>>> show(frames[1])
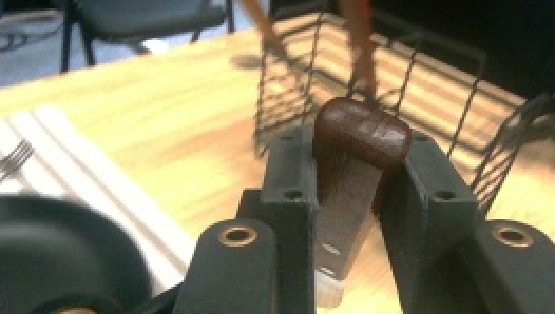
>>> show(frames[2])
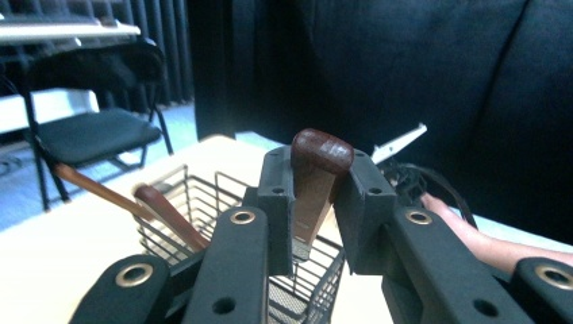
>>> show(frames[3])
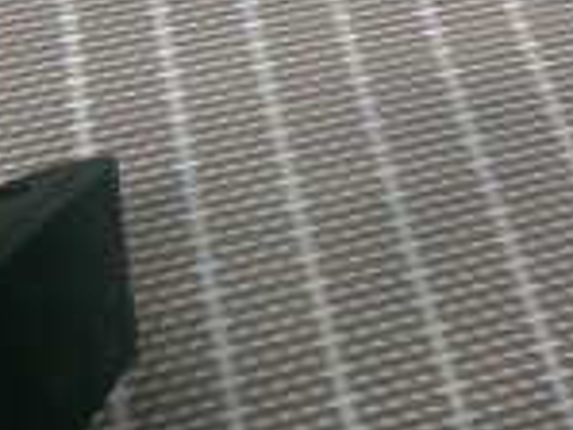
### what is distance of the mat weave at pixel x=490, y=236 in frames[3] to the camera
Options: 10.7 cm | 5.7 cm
10.7 cm

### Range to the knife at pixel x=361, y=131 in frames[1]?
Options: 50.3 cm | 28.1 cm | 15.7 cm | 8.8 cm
8.8 cm

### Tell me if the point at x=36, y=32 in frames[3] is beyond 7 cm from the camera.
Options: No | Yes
Yes

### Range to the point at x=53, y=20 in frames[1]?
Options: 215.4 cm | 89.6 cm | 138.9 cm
215.4 cm

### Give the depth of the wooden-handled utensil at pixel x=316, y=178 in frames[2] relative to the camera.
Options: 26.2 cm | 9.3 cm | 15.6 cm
9.3 cm

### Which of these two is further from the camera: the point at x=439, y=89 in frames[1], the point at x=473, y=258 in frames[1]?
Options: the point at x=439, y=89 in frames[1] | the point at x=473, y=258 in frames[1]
the point at x=439, y=89 in frames[1]

